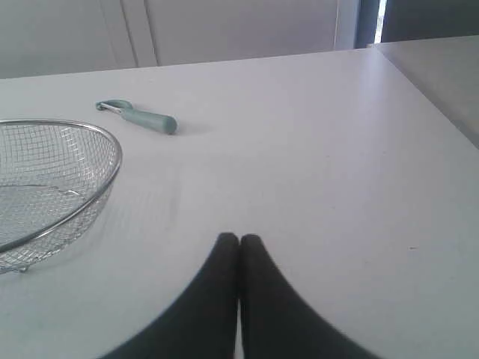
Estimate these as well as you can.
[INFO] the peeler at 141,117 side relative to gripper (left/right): Left
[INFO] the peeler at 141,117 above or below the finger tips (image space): Above
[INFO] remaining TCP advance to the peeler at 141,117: 40.9 centimeters
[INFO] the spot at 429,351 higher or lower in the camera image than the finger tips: Lower
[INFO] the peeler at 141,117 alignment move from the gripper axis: Left 13.4 centimeters and down 4.6 centimeters
